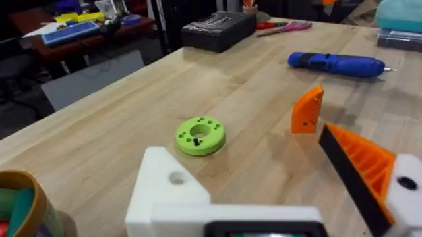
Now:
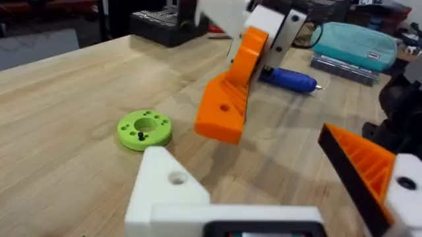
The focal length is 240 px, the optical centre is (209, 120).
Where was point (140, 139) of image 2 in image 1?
[196, 144]
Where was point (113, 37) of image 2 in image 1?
[172, 50]
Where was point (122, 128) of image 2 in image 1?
[179, 136]
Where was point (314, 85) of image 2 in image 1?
[382, 67]
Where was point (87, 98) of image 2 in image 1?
[150, 111]
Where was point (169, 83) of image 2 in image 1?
[221, 88]
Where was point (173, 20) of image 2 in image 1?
[220, 26]
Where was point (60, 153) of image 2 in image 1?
[131, 161]
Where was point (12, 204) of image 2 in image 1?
[100, 205]
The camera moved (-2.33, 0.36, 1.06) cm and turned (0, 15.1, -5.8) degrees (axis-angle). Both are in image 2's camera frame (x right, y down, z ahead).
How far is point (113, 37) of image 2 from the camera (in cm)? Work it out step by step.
Match in image 1: (172, 50)
Lens distortion: small
Without the rotation = (172, 50) rotated by (0, -15.1, 5.8) degrees = (111, 38)
Parallax in x = 111 - 113 = -2 px, too small to triangulate
Depth by eye ≈ 263.9 cm
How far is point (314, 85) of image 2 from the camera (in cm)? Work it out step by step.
Match in image 1: (382, 67)
Lens distortion: small
Without the rotation = (382, 67) rotated by (0, -15.1, 5.8) degrees = (303, 87)
Parallax in x = 303 - 314 = -11 px
Pixels from centre = 303 - 209 = 94 px
Depth = (focal length * move right - pixels from centre * move ahead) / parallax = (240 * (-2.33) - 94 * 1.06) / (-11) = (-559.2 - 99.64) / (-11) = -658.84 / (-11) = 59.9 cm
